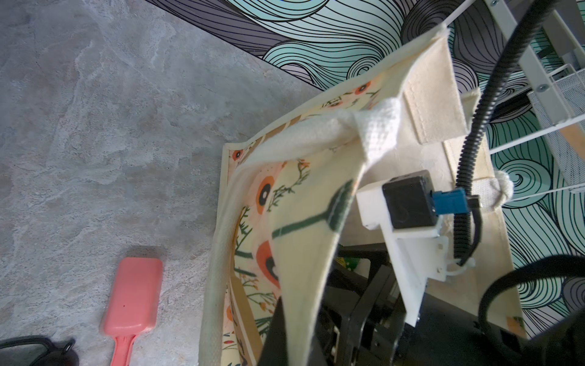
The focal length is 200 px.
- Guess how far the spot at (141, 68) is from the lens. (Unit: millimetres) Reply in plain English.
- The spot at (141, 68) sits 346 mm from the camera.
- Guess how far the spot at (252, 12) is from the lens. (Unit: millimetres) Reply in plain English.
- The spot at (252, 12) sits 439 mm from the camera.
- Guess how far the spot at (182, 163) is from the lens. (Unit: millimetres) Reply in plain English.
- The spot at (182, 163) sits 332 mm from the camera.
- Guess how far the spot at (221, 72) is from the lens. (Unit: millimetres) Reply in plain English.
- The spot at (221, 72) sits 427 mm from the camera.
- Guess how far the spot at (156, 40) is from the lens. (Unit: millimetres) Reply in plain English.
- The spot at (156, 40) sits 375 mm from the camera.
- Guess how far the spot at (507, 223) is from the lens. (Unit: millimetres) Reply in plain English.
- The spot at (507, 223) sits 639 mm from the camera.
